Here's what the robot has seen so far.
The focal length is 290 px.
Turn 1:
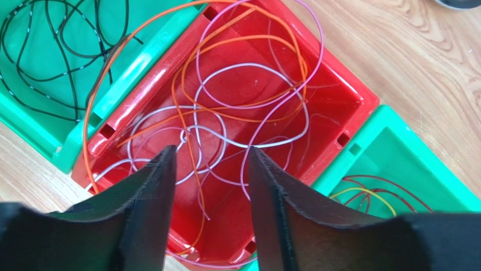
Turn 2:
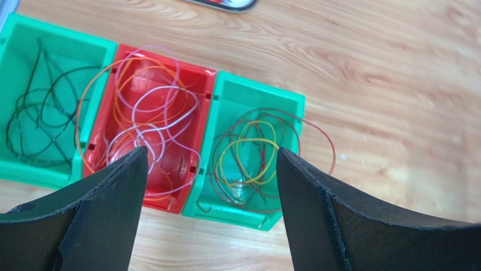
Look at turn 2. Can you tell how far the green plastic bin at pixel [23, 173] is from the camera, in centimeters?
32.5 cm
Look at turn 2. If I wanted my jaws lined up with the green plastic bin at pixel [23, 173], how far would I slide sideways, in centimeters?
21.4 cm left
